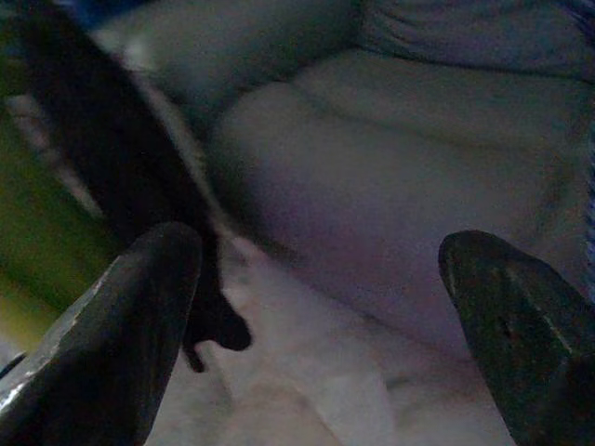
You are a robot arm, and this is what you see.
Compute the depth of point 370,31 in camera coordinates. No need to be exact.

88 centimetres

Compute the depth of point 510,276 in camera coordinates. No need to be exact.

7 centimetres

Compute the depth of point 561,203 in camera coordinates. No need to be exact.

44 centimetres

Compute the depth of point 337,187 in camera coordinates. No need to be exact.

55 centimetres

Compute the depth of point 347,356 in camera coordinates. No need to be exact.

81 centimetres

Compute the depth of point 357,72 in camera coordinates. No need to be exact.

79 centimetres

